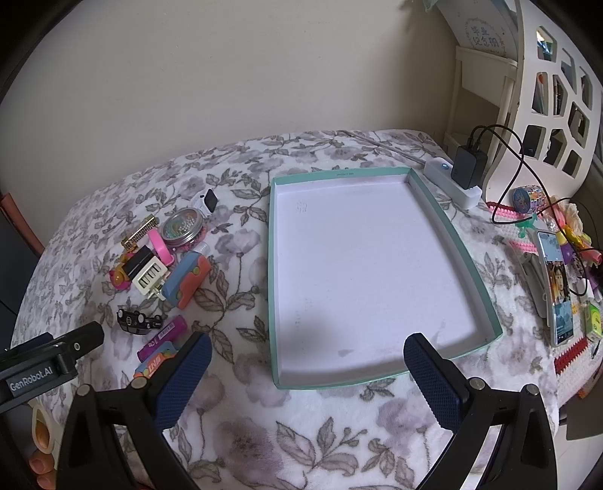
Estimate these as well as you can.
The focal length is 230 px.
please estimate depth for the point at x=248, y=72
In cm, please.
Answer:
39
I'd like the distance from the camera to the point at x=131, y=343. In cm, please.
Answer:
23
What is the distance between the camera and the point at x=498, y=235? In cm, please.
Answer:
27
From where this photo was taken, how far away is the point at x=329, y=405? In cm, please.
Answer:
18
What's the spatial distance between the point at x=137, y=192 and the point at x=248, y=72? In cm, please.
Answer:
40
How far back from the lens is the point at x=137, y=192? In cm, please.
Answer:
45
